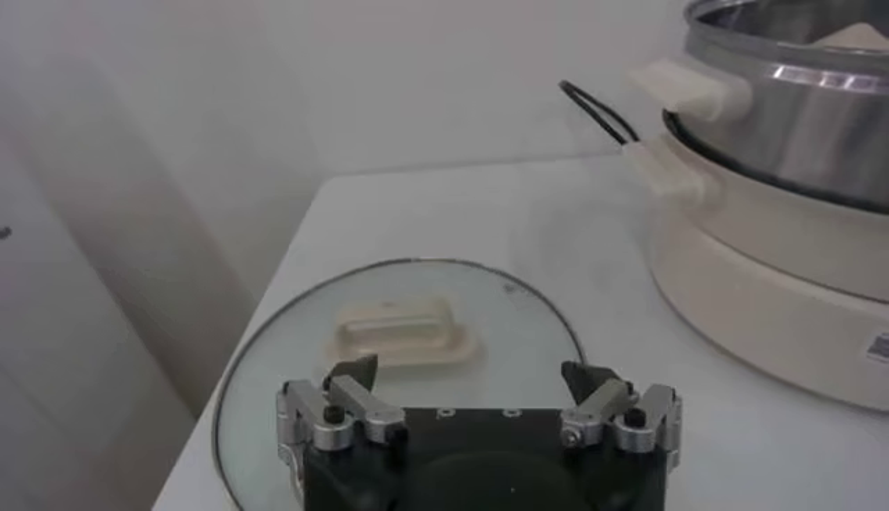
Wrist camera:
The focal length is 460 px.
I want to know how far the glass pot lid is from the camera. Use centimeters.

38.1

